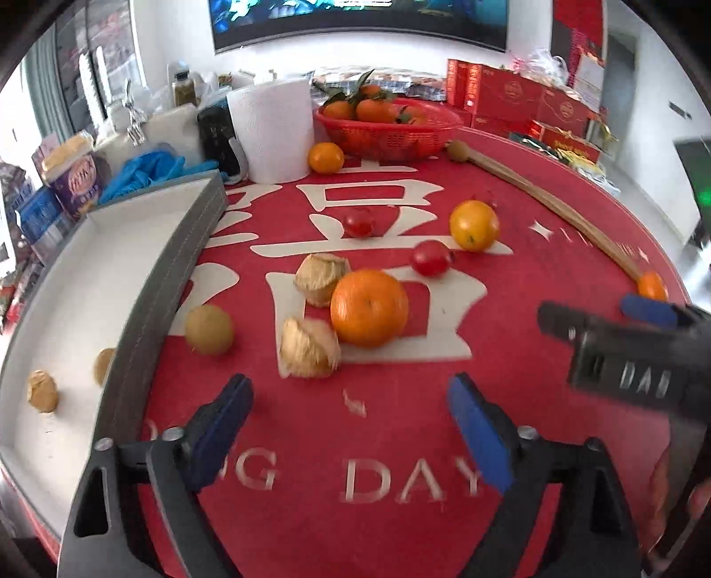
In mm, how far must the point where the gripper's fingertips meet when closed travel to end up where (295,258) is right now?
83

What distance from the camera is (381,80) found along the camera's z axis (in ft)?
3.493

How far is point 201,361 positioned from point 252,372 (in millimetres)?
31

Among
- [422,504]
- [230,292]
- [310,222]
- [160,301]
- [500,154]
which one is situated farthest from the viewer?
[500,154]

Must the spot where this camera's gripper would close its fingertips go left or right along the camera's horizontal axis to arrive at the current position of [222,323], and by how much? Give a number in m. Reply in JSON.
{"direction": "left", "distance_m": 0.060}

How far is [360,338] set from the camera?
114 millimetres

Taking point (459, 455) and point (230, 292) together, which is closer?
point (459, 455)

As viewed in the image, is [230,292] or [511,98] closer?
[230,292]

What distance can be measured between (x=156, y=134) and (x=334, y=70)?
1.448 meters

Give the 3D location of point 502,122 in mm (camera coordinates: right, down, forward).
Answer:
(773, -910, 985)

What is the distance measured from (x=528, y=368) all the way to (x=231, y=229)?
22.2cm

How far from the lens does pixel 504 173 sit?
0.236 m

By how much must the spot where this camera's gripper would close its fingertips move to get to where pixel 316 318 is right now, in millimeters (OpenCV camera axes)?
(-17, -27, 11)

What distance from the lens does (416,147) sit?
0.229m

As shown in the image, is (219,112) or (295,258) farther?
(219,112)

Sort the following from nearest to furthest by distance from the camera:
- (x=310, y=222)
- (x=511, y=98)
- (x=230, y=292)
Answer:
(x=230, y=292)
(x=310, y=222)
(x=511, y=98)

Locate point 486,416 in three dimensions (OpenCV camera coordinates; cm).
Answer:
(4.4, 3.6, 7.5)

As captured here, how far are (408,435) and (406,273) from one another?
0.092m

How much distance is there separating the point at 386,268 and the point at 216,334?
102 mm

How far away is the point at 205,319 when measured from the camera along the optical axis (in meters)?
0.117

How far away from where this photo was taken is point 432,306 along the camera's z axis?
0.144 metres

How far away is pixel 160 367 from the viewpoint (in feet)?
0.408

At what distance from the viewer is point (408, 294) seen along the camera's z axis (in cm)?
14.9

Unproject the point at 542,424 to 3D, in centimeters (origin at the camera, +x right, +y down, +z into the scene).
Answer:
(9.4, 5.8, 9.8)

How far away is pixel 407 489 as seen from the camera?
90 millimetres

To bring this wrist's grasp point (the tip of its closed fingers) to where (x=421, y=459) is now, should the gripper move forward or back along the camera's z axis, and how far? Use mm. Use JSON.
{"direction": "back", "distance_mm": 33}

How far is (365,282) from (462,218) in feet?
0.279
